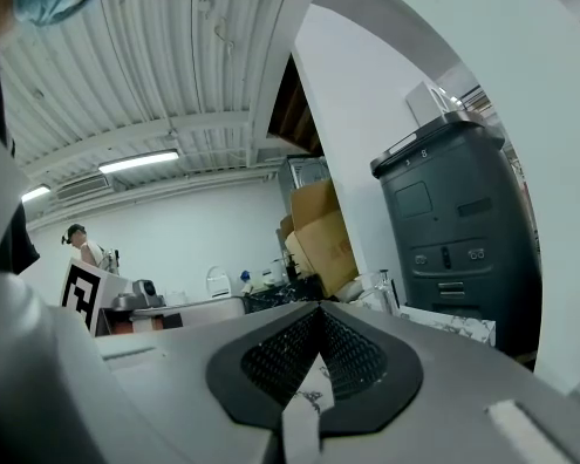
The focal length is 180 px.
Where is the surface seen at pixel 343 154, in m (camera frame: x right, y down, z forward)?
(0.308, -0.460, 0.943)

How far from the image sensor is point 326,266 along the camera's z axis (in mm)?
1060

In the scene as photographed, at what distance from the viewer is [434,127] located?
0.39 m

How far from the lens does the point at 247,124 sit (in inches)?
84.34

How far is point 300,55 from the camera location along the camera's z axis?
1.00 m

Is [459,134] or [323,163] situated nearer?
[459,134]

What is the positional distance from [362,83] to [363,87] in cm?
5.1

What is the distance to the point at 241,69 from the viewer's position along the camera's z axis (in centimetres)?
144.2

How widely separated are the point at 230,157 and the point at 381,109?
2.81 meters

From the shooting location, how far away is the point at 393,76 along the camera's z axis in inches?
52.68

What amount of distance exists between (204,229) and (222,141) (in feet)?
5.24

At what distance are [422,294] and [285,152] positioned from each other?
3.12m

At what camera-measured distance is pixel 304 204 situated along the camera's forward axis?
39.30 inches

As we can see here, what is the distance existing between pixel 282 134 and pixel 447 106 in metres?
2.20

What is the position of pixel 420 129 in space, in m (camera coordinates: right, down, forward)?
(0.427, -0.345, 0.434)

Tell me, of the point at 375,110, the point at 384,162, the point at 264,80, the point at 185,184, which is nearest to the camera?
the point at 384,162

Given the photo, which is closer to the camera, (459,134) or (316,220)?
(459,134)

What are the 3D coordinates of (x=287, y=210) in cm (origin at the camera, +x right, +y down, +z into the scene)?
(-3.1, -25.7, 210.1)

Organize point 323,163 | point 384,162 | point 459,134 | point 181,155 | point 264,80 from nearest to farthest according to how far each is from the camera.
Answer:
point 459,134 → point 384,162 → point 264,80 → point 323,163 → point 181,155

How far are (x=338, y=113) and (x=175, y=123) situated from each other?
6.778 ft

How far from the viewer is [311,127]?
7.274 feet

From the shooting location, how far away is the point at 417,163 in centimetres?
52.8
